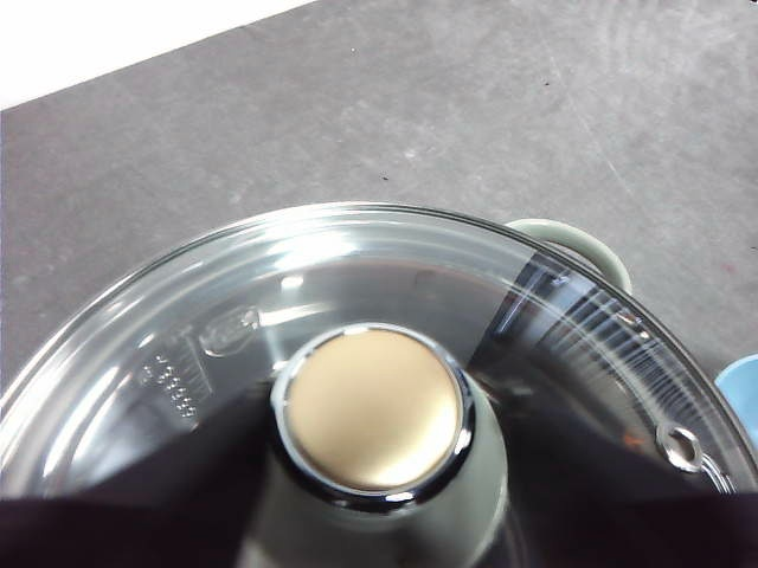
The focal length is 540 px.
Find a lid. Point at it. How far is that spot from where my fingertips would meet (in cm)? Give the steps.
Where the fingertips would meet: at (387, 393), depth ≈ 13.3 cm
Lid: at (196, 331), depth ≈ 20.9 cm
Ahead = object depth - fingertip depth = 20.9 - 13.3 = 7.6 cm
Right of the fingertips ≈ -7.4 cm
Down from the fingertips ≈ -0.9 cm
Distance = √(ahead² + right² + down²) = √(7.6² + (-7.4)² + (-0.9)²) = 10.6 cm
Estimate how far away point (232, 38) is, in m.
0.58
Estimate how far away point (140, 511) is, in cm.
7.1
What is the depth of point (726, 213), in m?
0.44
